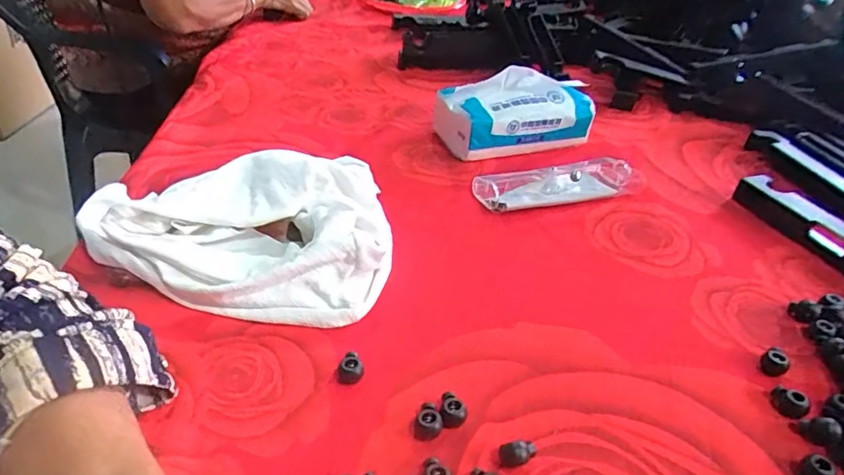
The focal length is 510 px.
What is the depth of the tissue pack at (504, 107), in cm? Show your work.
Opposite edges: (433, 126), (592, 99)
Physical size: about 18.1 cm
Size in the image = sqrt((592 - 433)^2 + (126 - 99)^2) = 161 px
Depth = focal length * physical size / size in the image = 510 * 18.1 / 161 = 57.3 cm
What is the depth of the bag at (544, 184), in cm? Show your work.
Opposite edges: (474, 197), (634, 172)
Physical size: about 15.8 cm
Size in the image = sqrt((634 - 474)^2 + (197 - 172)^2) = 162 px
Depth = focal length * physical size / size in the image = 510 * 15.8 / 162 = 49.7 cm
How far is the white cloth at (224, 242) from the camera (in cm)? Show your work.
Opposite edges: (76, 216), (393, 247)
Physical size: about 24.7 cm
Size in the image = sqrt((393 - 76)^2 + (247 - 216)^2) = 319 px
Depth = focal length * physical size / size in the image = 510 * 24.7 / 319 = 39.5 cm
